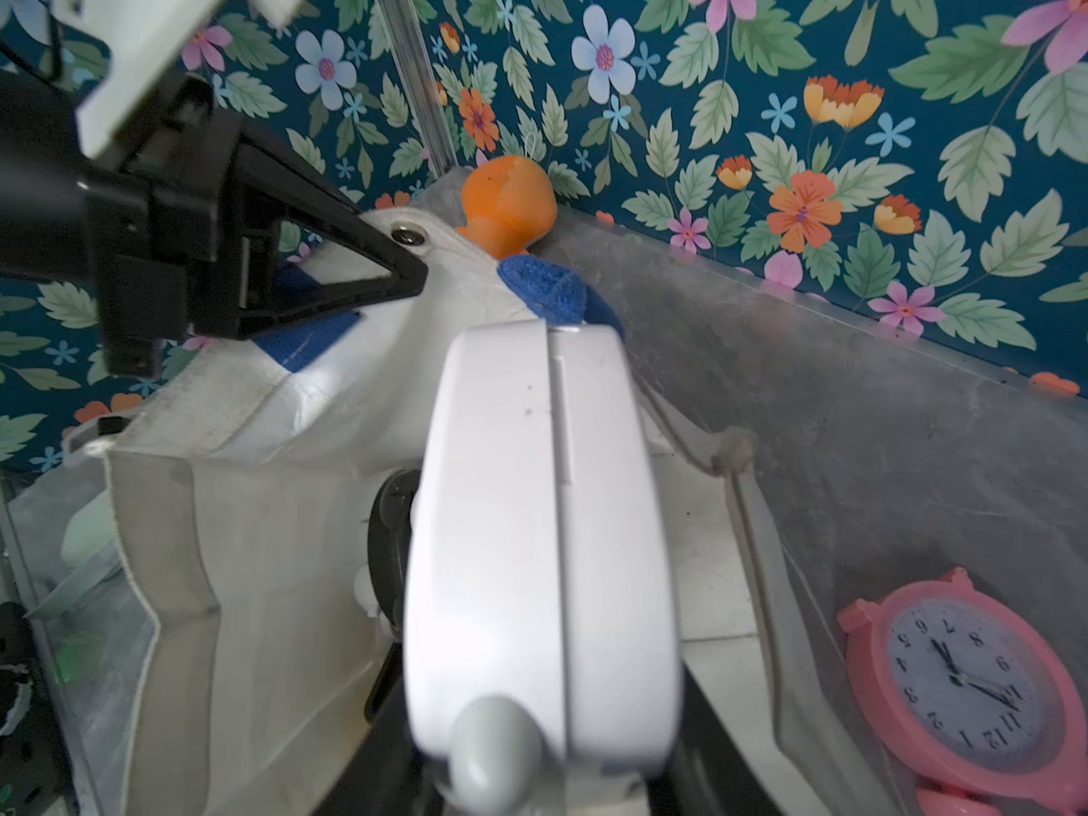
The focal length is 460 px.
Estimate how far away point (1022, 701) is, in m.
0.27
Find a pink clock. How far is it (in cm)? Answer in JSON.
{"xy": [961, 678], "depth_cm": 27.6}
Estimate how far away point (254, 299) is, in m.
0.18
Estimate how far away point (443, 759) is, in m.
0.06
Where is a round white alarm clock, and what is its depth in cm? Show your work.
Location: (537, 529)
Edge pixels: (407, 576), (666, 552)
Apparent size = √((666 − 407)² + (576 − 552)²) = 260 px
Actual size ≈ 3.9 cm
Depth = focal length × actual size ÷ apparent size = 460 × 3.9 ÷ 260 = 6.9 cm
